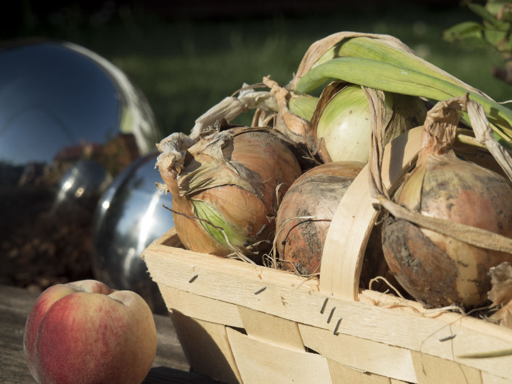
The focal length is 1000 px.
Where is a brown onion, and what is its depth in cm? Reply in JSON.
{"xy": [457, 203], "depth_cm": 49.4}
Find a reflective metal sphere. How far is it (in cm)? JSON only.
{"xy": [130, 230], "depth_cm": 79.7}
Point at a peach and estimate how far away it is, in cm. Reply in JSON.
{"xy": [88, 342], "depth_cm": 56.4}
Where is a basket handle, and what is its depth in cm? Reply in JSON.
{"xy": [361, 219], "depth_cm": 51.8}
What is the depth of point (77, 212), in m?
0.921
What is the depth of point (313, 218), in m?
0.555
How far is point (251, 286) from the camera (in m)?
0.568
